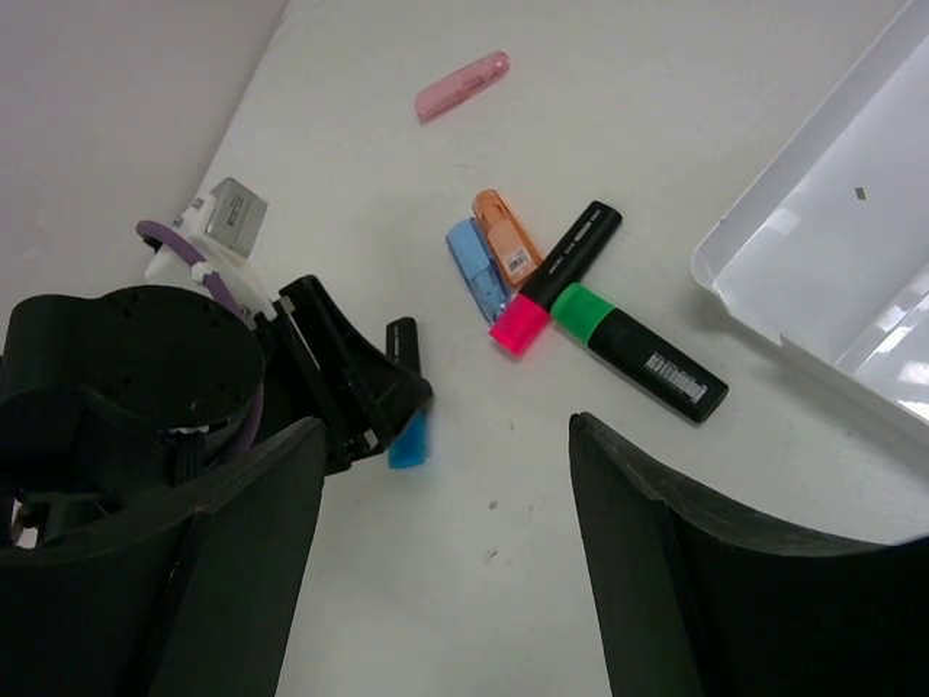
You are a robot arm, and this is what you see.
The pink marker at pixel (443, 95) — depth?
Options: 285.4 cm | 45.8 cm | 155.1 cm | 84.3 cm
45.8 cm
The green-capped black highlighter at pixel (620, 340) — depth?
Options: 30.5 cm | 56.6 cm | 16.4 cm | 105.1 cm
30.5 cm
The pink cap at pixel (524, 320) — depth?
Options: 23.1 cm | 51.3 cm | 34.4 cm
34.4 cm
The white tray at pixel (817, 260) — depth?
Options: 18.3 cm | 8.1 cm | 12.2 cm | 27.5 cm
27.5 cm
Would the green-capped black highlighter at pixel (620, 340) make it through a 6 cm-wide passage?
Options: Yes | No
Yes
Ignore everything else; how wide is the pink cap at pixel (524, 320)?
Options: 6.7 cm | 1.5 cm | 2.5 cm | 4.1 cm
2.5 cm
